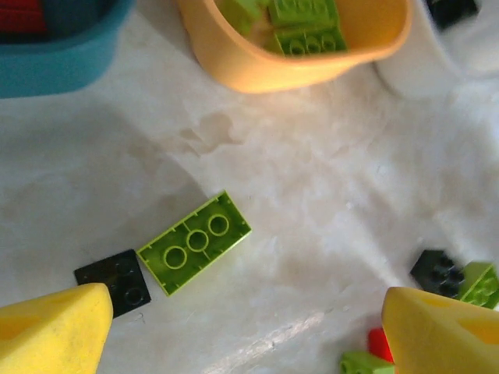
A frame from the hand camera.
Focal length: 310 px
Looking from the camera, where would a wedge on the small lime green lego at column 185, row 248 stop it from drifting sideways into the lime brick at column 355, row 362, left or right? right
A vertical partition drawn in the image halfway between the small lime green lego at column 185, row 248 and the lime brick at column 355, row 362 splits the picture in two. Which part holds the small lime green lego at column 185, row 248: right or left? left
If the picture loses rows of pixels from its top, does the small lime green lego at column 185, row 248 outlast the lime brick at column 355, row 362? no
